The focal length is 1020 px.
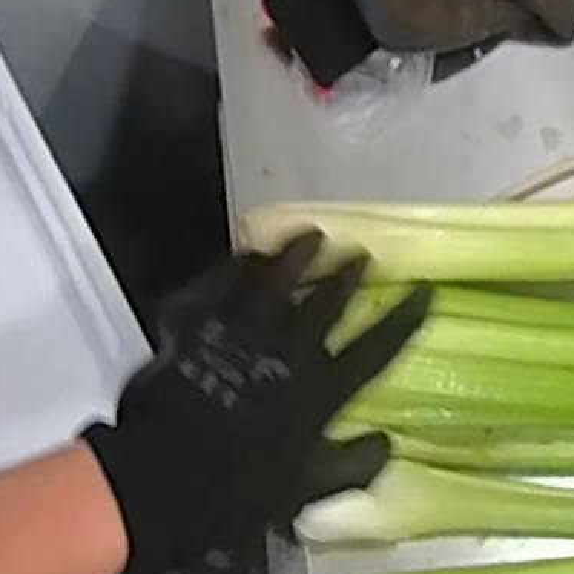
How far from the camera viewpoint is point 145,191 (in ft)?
3.38

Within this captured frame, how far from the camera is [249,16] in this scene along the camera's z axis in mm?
646

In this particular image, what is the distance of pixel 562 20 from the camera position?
0.62m

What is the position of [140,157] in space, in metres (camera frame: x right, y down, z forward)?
(-0.141, -0.127, 1.009)

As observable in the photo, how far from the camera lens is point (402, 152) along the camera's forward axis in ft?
1.99

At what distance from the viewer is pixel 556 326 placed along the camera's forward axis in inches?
20.74

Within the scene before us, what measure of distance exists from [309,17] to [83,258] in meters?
0.22

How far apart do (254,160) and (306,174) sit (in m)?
0.03

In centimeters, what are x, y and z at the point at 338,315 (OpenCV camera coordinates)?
(2.3, 1.2, 45.7)

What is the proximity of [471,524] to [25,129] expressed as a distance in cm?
41.4

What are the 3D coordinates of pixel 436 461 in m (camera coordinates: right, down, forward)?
(0.077, 0.089, 0.520)

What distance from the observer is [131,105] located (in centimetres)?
96.4

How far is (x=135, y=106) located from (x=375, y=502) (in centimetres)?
55.4

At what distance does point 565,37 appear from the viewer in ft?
2.07

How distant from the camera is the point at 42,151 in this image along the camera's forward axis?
0.73 m

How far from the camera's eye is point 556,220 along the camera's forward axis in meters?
0.54

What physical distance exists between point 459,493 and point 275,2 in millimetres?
314
